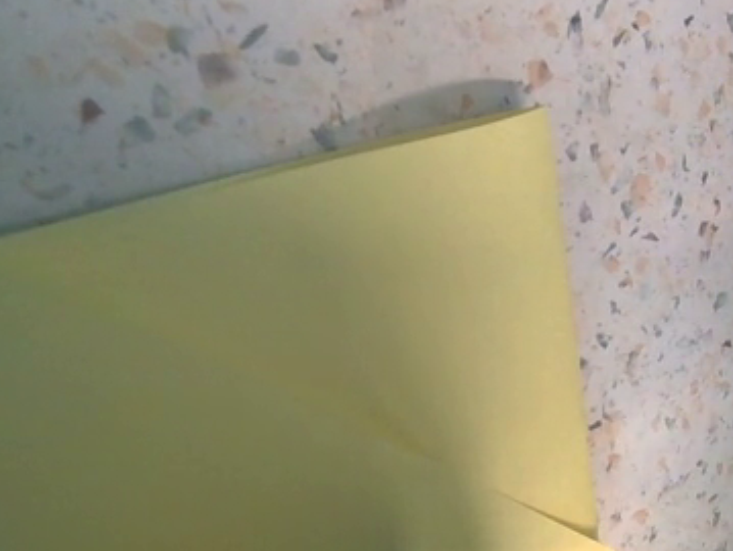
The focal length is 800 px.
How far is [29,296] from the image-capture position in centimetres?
6.8

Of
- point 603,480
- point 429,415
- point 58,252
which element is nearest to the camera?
point 58,252

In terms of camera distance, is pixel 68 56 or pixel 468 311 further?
pixel 468 311

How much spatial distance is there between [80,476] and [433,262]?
41mm

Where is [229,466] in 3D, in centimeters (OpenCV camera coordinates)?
(-1.3, 1.9, 7.8)

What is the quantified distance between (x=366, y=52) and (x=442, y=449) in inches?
1.78

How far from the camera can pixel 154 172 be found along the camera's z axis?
0.240 feet

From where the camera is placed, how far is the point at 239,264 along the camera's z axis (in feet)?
0.251

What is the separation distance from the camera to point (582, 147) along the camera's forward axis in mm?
102

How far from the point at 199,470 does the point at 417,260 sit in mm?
31

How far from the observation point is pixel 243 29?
0.076 m

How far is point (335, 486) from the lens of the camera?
3.35 inches

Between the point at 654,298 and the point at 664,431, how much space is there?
0.022 meters

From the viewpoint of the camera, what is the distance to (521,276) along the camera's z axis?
96 mm

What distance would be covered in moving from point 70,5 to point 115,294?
24 millimetres

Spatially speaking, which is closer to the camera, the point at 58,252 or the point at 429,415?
the point at 58,252

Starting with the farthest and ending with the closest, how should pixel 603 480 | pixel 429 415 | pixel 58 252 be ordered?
pixel 603 480 → pixel 429 415 → pixel 58 252

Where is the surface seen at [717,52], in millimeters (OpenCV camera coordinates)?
(53, -34, 115)

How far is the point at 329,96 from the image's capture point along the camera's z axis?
82 millimetres

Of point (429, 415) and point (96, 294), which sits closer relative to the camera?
point (96, 294)

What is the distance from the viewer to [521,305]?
0.097 metres

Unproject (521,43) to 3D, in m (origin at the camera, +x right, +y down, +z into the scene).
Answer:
(0.019, -0.028, 0.094)

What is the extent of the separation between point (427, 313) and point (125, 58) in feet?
0.129
